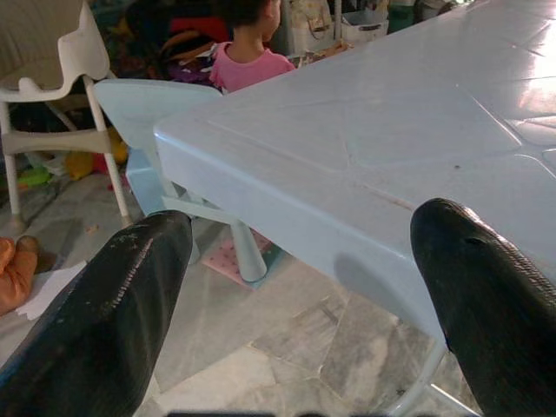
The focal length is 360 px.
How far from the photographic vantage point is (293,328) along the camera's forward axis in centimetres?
99.5

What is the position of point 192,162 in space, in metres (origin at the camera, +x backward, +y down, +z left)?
(-0.253, -0.035, 0.062)

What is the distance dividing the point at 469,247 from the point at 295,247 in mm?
136

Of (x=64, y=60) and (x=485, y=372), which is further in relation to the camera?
(x=64, y=60)

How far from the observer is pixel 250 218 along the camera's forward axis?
0.229 metres

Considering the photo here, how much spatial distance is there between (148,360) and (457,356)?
67 mm

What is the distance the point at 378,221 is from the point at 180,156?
0.157 meters

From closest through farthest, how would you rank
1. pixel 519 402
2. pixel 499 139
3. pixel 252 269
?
pixel 519 402, pixel 499 139, pixel 252 269

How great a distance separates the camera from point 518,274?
0.213ft

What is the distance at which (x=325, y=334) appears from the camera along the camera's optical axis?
975mm

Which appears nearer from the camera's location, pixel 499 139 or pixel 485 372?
pixel 485 372

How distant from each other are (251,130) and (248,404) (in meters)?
0.781

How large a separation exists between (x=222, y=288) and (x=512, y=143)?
100.3cm

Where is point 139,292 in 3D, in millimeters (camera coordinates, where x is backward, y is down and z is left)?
(-67, 15, 27)

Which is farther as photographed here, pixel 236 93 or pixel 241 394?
pixel 241 394

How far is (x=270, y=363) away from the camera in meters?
0.920

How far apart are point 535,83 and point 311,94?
203 mm

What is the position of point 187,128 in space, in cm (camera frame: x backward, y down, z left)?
(-27.8, -6.5, 7.2)

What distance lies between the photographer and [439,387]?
2.737 ft

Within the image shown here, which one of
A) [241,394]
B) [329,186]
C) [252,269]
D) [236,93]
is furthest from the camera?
[252,269]

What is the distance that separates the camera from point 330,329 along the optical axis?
0.984m

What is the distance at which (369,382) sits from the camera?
0.860 m

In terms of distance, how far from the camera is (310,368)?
900mm
